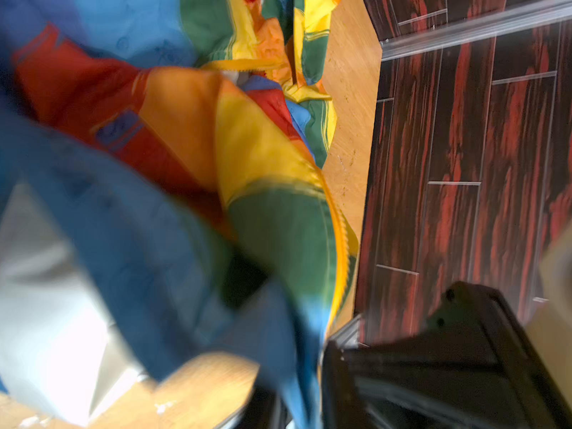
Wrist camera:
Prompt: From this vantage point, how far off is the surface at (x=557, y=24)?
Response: About 48.2 centimetres.

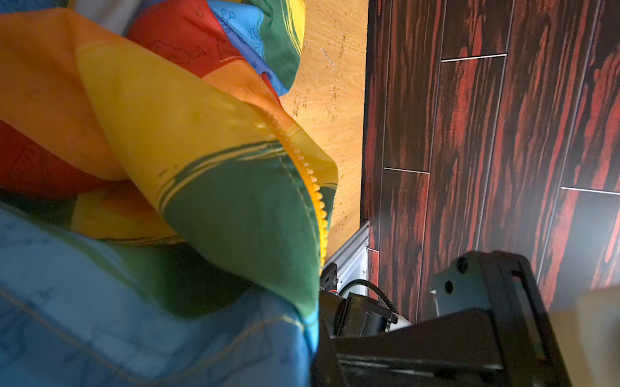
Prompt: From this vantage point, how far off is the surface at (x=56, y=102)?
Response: About 10.4 centimetres.

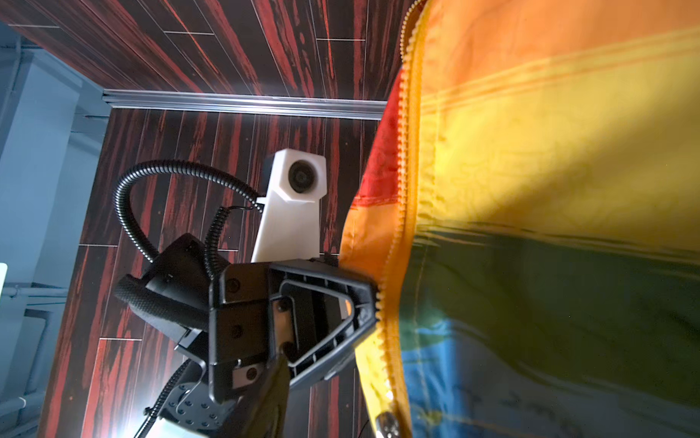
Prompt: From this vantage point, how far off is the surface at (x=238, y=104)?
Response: About 80.5 centimetres.

